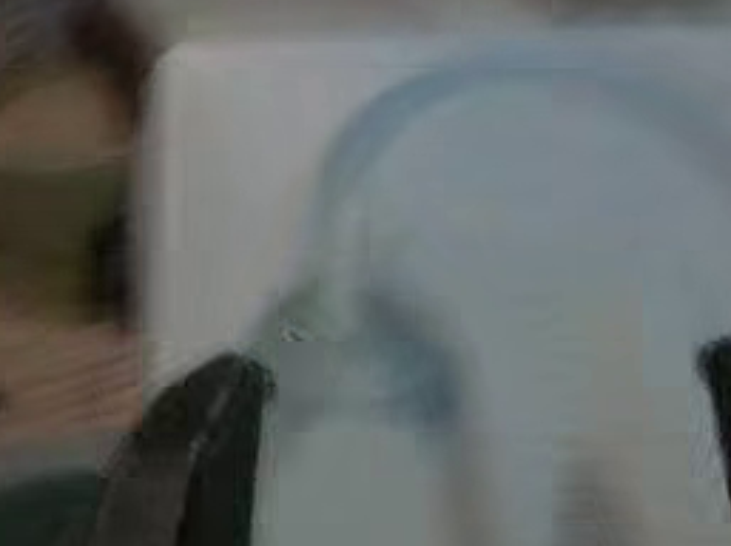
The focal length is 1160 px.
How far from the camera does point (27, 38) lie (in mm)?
324

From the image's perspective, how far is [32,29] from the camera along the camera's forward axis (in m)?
0.33

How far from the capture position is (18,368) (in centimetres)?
24.1

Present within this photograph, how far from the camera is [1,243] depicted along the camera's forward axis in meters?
0.28

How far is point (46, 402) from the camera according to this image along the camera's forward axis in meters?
0.23

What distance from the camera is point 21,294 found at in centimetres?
26.1

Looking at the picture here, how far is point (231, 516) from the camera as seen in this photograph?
9.0 cm

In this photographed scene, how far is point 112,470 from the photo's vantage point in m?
0.09

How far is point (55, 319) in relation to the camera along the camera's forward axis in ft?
0.82
